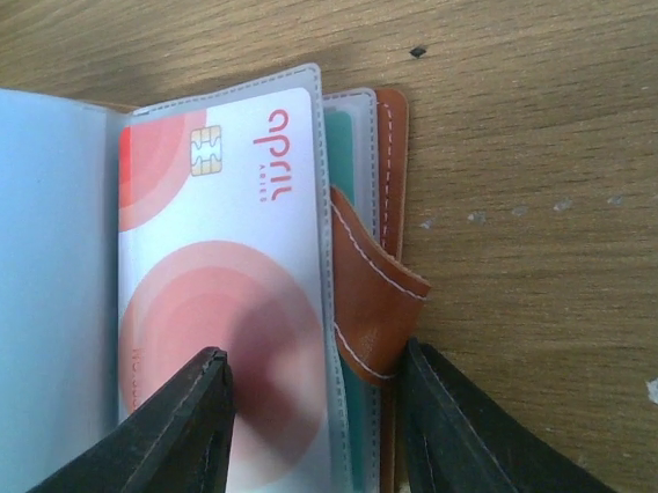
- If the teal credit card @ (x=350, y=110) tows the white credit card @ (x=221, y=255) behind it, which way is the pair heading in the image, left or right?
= right
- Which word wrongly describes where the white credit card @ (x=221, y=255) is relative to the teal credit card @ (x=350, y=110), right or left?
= right
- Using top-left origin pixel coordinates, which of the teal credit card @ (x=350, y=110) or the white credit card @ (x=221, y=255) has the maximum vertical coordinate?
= the white credit card
